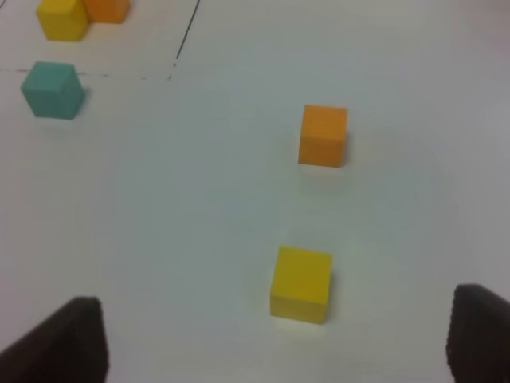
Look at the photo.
Which side of the frame, left or right, would you cut away to lose the teal cube at pixel x=52, y=89 while keeping the orange block at pixel x=324, y=123?
Options: left | right
=> left
A vertical partition drawn in the image halfway between the teal cube at pixel x=52, y=89 and the orange block at pixel x=324, y=123 splits the picture in two. Which part holds the orange block at pixel x=324, y=123: left or right?
Options: left | right
=> right
